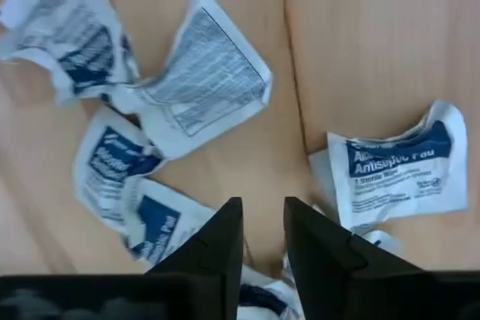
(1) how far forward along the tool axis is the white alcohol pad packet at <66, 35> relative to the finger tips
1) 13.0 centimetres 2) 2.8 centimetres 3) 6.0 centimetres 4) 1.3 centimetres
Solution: 4
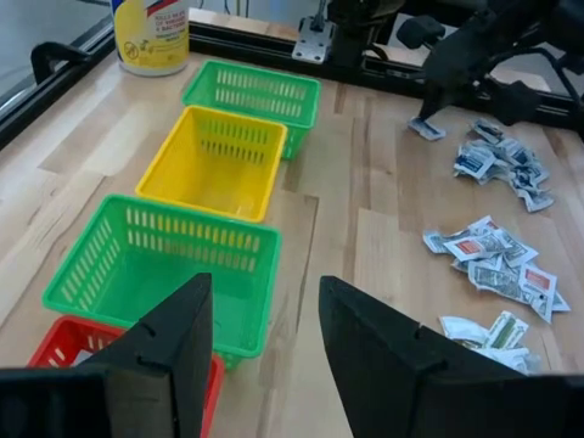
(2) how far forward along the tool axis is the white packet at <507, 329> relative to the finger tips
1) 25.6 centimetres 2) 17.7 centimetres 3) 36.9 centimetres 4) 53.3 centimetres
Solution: 2
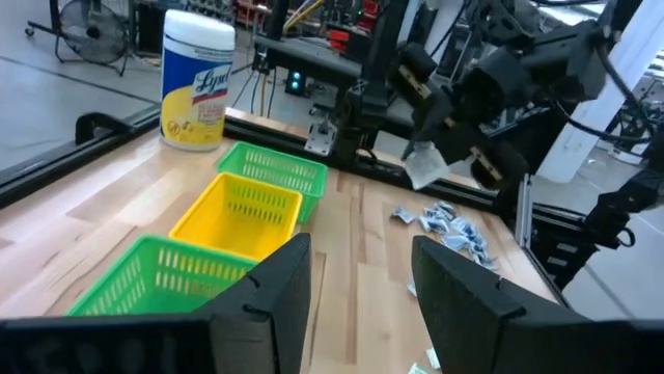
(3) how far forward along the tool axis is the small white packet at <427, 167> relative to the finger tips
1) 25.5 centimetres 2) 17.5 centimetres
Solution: 1
